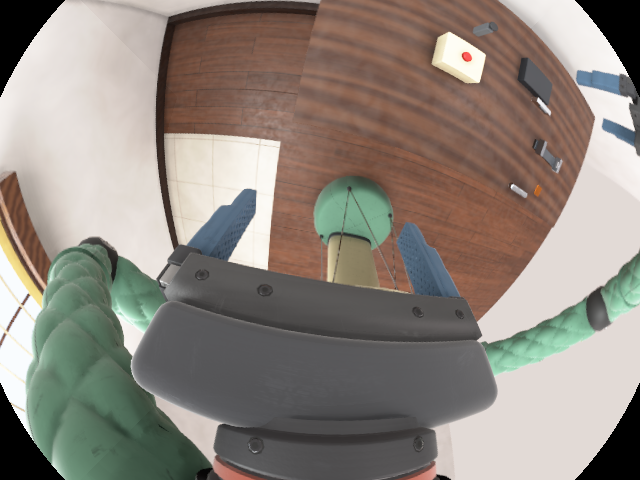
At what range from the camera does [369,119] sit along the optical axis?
1.287ft

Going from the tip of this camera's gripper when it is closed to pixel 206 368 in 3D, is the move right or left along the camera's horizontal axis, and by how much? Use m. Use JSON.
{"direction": "left", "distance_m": 0.034}

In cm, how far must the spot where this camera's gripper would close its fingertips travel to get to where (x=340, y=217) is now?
114.1

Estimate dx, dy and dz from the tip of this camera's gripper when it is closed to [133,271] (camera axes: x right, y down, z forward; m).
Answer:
(-0.347, 0.074, 0.123)

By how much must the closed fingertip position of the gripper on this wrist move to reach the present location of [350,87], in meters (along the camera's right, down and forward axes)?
(0.055, -0.298, 0.202)

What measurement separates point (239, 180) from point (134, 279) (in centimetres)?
124.3

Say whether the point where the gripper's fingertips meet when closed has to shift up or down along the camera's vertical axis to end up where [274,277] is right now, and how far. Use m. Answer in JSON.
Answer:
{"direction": "down", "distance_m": 0.029}

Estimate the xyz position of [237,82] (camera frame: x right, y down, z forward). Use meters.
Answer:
(-0.512, -0.977, 0.984)

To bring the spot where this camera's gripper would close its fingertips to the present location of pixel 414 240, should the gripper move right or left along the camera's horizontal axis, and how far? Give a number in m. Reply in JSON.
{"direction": "right", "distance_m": 0.055}

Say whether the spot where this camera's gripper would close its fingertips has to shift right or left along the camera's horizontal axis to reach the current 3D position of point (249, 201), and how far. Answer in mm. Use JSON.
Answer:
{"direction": "left", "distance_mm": 54}

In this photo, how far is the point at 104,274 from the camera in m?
0.16

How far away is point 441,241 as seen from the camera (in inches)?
63.12

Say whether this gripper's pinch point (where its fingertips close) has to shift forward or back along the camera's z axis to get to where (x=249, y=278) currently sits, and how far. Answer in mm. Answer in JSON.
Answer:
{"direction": "back", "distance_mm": 90}

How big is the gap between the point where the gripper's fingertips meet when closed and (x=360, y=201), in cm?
110.4

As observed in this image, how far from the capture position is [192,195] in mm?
1453

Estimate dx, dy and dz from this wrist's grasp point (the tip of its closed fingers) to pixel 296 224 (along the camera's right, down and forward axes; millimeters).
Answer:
(-186, -100, 1431)

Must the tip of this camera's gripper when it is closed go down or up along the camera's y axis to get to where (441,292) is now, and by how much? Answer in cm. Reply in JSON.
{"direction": "down", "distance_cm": 4.4}

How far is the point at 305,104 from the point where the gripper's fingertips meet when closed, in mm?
355

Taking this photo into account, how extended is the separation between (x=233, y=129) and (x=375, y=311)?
4.782ft

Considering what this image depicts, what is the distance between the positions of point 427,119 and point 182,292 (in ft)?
1.69
